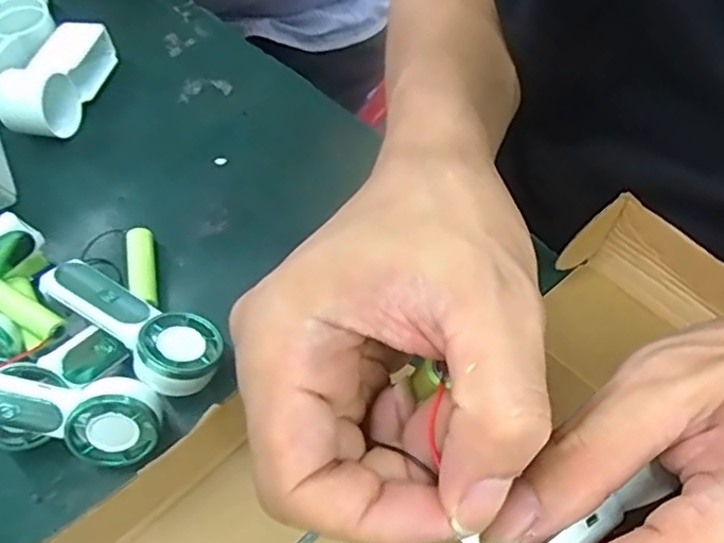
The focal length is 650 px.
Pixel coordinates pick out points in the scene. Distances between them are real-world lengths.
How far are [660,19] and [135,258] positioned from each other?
29.1 cm

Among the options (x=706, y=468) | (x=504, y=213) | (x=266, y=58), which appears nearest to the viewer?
(x=706, y=468)

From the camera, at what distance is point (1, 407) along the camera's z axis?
0.977 feet

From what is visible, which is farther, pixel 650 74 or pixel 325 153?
pixel 325 153

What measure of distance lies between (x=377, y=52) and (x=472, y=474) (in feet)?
2.329

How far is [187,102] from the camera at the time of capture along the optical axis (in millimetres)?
463

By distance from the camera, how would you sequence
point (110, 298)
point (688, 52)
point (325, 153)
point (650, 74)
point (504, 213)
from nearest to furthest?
point (504, 213) → point (688, 52) → point (650, 74) → point (110, 298) → point (325, 153)

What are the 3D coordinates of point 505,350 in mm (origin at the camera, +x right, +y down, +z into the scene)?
(34, 19, 151)

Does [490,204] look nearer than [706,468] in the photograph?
No

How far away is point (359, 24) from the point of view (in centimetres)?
74.7

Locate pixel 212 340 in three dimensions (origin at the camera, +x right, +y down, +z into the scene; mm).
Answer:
(-74, 35, 336)

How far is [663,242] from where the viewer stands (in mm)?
334

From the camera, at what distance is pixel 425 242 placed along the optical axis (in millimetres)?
171

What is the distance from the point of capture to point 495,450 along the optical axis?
0.478 feet

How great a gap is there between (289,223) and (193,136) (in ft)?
0.309

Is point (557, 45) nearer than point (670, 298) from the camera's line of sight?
Yes

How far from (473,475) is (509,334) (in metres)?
0.035

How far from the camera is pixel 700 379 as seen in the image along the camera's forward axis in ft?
0.513

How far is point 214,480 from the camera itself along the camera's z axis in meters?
0.304

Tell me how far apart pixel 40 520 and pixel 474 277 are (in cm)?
26.1

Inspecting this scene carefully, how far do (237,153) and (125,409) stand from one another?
189 mm

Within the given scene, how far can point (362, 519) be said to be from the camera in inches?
6.06

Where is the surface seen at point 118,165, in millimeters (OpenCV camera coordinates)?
(-151, -66, 430)
